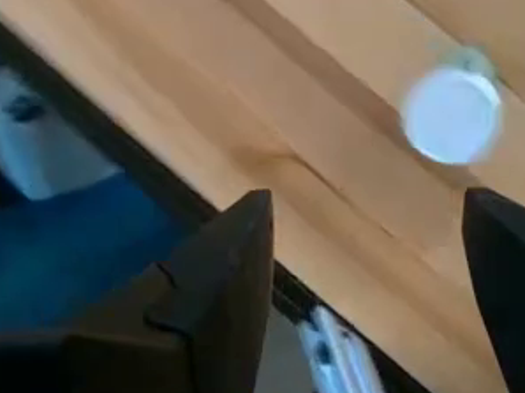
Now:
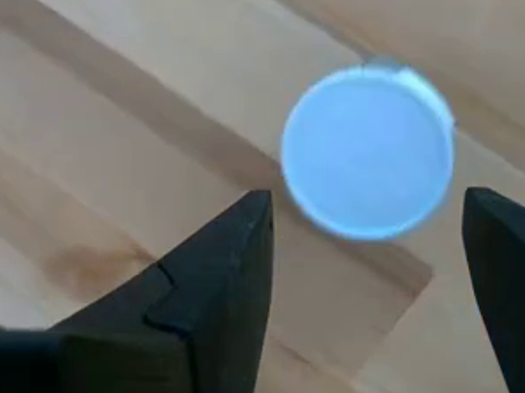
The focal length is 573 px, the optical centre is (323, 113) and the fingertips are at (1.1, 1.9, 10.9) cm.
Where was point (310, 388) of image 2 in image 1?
[394, 256]
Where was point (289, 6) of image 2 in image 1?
[409, 1]
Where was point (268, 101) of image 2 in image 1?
[393, 65]
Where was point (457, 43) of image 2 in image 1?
[521, 38]
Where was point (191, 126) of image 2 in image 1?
[336, 76]
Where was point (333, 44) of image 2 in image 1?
[438, 32]
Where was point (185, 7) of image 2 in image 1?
out of view
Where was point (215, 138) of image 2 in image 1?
[351, 86]
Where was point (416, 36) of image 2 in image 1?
[494, 31]
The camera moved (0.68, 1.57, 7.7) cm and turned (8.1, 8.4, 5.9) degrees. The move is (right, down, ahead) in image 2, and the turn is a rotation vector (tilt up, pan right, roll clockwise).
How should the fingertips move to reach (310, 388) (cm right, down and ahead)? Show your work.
Match in image 1: (394, 256)
Lens distortion: small
Without the rotation = (394, 256) rotated by (-8.1, -8.4, -5.9) degrees = (330, 340)
Shift in y = 340 - 388 = -48 px
Pixels from centre = 340 - 113 = 227 px
Depth = (focal length * move down - pixels from centre * move ahead) / shift = (573 * 1.57 - 227 * 7.7) / (-48) = (899.61 - 1747.9) / (-48) = -848.29 / (-48) = 17.7 cm
Right of the camera = (x - centre x) * depth / focal length = (310 - 323) * 17.7 / 573 = -0.4 cm
Down from the camera = (y - centre y) * depth / focal length = (388 - 113) * 17.7 / 573 = 8.5 cm
Offset = (right, down, depth) - fingertips = (-0.4, 8.5, 17.7) - (1.1, 1.9, 10.9) = (-1.5, 6.6, 6.8) cm
Between the fingers? no
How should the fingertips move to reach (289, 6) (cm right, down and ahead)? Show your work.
Match in image 1: (409, 1)
Lens distortion: small
Without the rotation = (409, 1) rotated by (-8.1, -8.4, -5.9) degrees = (316, 80)
Shift in y = 80 - 6 = 74 px
Pixels from centre = 80 - 113 = -33 px
Depth = (focal length * move down - pixels from centre * move ahead) / shift = (573 * 1.57 - (-33) * 7.7) / 74 = (899.61 - (-254.1)) / 74 = 1153.71 / 74 = 15.6 cm
Right of the camera = (x - centre x) * depth / focal length = (289 - 323) * 15.6 / 573 = -0.9 cm
Down from the camera = (y - centre y) * depth / focal length = (6 - 113) * 15.6 / 573 = -2.9 cm
Offset = (right, down, depth) - fingertips = (-0.9, -2.9, 15.6) - (1.1, 1.9, 10.9) = (-2.0, -4.8, 4.7) cm
Between the fingers? no
